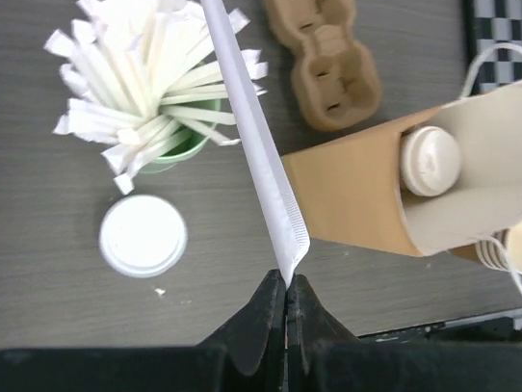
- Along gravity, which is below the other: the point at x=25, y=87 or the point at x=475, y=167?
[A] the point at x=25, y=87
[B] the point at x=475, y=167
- A
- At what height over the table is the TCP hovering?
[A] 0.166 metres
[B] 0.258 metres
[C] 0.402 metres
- C
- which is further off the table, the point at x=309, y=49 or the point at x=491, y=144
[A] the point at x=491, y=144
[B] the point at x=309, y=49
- A
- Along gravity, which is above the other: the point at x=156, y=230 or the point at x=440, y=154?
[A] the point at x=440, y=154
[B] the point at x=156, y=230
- A
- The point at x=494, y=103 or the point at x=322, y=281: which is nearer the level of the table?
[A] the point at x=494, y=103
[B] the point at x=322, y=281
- B
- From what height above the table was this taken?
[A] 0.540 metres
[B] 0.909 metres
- A
